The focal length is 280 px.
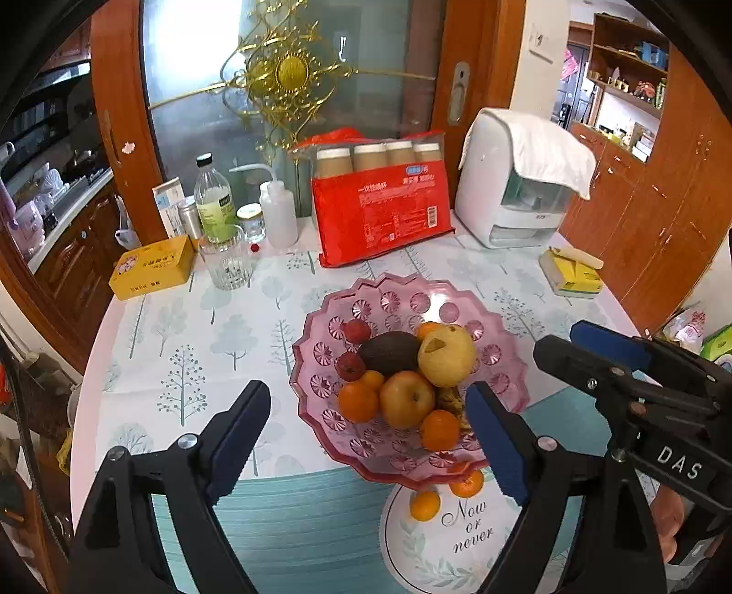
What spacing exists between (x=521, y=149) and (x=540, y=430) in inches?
17.49

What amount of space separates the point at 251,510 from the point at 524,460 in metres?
0.307

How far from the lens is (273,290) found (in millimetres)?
453

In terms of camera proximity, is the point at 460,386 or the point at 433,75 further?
the point at 433,75

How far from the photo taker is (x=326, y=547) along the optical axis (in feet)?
0.719

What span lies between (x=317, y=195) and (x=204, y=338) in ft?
0.928

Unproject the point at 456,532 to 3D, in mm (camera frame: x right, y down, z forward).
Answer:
(105, 251, 231)

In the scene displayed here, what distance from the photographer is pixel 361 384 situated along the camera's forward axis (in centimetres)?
29.3

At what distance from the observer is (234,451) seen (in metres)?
0.077

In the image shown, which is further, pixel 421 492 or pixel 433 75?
pixel 433 75

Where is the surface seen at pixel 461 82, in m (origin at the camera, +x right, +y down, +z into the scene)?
(0.211, -0.493, 0.431)

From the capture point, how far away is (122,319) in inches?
15.31

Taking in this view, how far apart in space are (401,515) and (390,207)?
1.497ft

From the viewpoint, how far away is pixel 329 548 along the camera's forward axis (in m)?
0.219

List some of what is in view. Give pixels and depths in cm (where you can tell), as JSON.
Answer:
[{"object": "white plate", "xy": [457, 539], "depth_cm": 22.5}, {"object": "apple", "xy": [406, 398], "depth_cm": 28.4}, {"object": "yellow box", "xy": [153, 267], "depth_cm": 41.5}, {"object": "yellow pear", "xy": [446, 361], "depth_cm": 28.6}, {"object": "dark avocado", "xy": [388, 352], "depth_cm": 32.9}, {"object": "pink glass fruit bowl", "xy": [315, 320]}]

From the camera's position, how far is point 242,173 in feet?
1.592

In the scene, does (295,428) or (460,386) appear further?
(460,386)

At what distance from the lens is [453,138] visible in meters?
0.535
